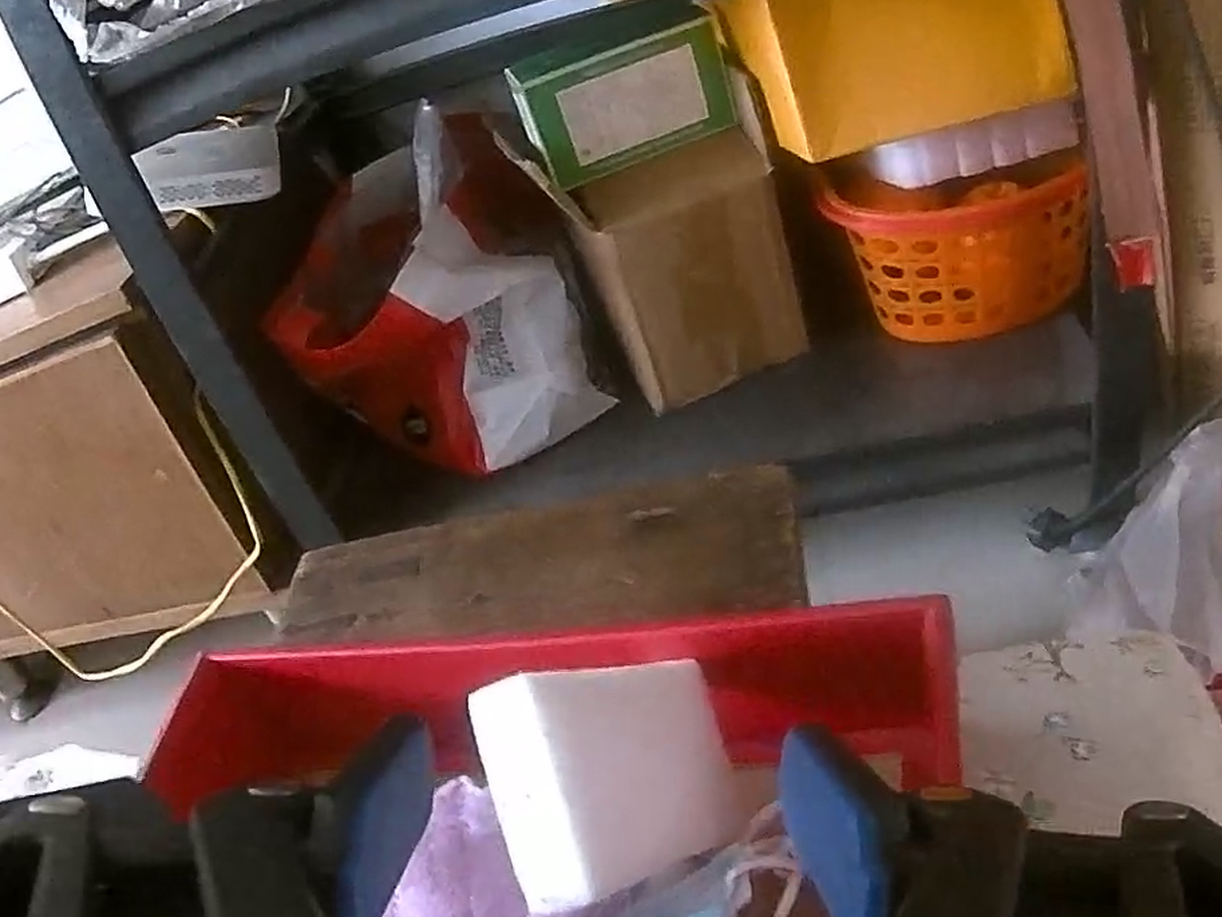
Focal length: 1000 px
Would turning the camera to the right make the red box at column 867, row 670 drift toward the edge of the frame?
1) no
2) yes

1) no

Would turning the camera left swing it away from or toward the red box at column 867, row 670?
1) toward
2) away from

2) away from

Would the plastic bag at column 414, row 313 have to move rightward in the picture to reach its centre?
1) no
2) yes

2) yes

